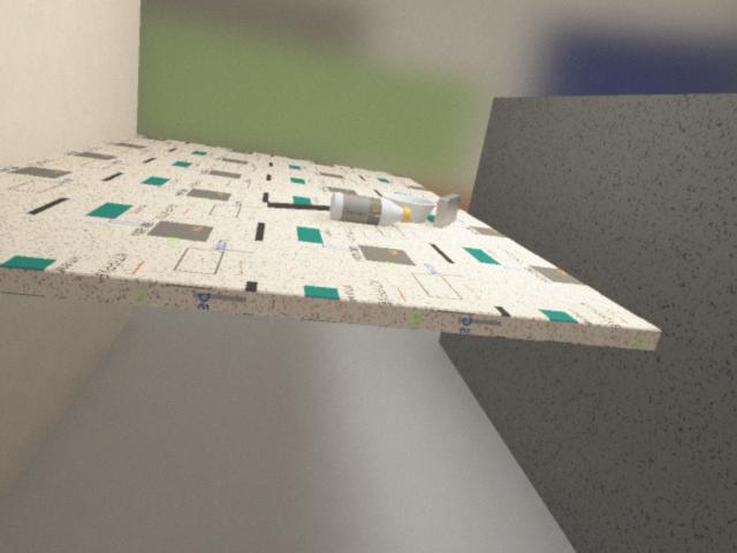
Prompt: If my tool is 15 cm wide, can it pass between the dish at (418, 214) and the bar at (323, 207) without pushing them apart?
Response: nope

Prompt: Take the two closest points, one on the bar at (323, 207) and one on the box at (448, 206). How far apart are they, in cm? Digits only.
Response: 20

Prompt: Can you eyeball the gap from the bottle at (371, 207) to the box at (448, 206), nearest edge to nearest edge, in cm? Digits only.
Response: 9

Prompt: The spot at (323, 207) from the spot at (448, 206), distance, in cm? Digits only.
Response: 26

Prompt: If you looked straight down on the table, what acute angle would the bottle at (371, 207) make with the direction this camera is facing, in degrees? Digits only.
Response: 75

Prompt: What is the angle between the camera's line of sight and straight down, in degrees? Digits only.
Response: 73

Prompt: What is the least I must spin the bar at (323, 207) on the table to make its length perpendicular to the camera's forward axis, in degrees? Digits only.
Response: 31

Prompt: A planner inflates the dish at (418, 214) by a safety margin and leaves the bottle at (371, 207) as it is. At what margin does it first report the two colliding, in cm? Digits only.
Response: 4

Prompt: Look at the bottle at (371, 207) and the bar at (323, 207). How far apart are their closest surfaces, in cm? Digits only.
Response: 5

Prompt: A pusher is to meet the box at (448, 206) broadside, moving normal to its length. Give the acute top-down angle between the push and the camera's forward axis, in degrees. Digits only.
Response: 68

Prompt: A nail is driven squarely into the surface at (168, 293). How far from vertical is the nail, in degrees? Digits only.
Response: 90

